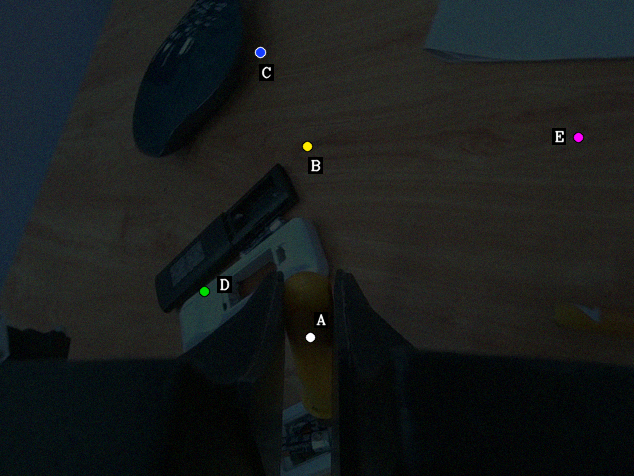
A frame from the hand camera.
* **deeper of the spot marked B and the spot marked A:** The spot marked B
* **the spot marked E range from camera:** 21 cm
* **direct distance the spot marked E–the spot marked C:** 29 cm
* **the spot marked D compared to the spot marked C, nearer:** The spot marked D
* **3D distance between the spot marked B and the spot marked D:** 13 cm
